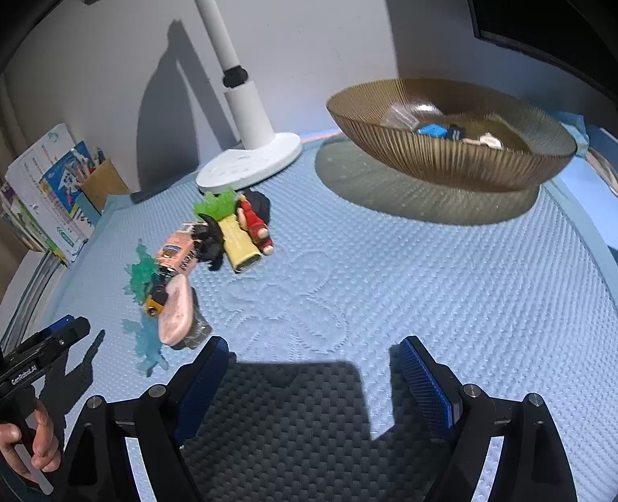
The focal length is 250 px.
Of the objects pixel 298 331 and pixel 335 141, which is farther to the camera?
pixel 335 141

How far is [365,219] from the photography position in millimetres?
194

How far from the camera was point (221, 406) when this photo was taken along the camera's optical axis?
116 millimetres

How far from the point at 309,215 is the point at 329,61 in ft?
0.89

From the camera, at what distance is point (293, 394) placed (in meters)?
0.12

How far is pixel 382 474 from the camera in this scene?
74mm

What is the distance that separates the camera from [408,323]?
0.13 m

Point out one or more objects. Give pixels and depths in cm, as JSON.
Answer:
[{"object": "ribbed amber bowl", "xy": [450, 165], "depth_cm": 13.9}, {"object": "yellow block", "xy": [239, 243], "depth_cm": 19.4}]

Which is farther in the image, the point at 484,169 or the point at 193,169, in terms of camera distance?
the point at 193,169

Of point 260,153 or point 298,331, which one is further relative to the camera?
point 260,153

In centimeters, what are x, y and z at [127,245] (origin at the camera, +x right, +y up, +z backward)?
(-25.9, 1.4, -28.6)

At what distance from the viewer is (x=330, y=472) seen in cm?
8.1

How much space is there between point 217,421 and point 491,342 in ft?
0.53

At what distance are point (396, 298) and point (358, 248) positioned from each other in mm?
49

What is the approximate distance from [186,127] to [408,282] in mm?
453

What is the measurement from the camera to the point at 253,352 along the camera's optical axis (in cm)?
13.8

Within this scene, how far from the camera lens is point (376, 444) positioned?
86 mm

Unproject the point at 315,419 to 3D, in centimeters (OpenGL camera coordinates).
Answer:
(0.3, -8.3, -10.2)
